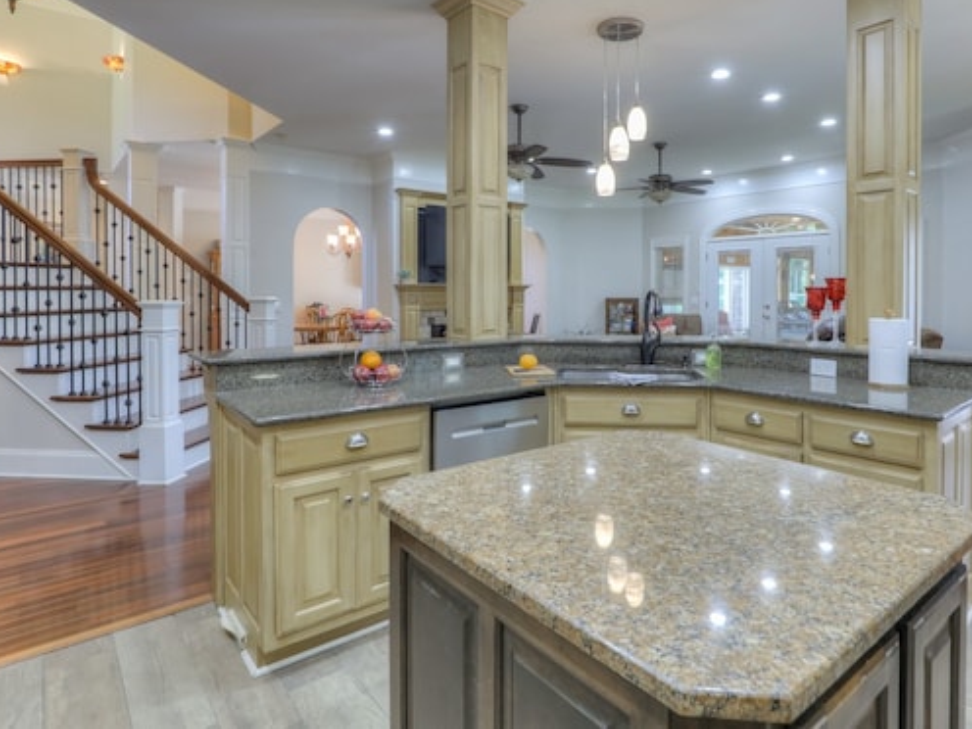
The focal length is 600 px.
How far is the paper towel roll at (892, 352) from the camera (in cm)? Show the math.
Opposite edges: (890, 317), (888, 387)
True span ≈ 30.4 cm
Apparent span = √((890 - 888)² + (387 - 317)²) = 70 px
Depth = focal length · true span / apparent span = 600 · 30.4 / 70 = 260.6 cm
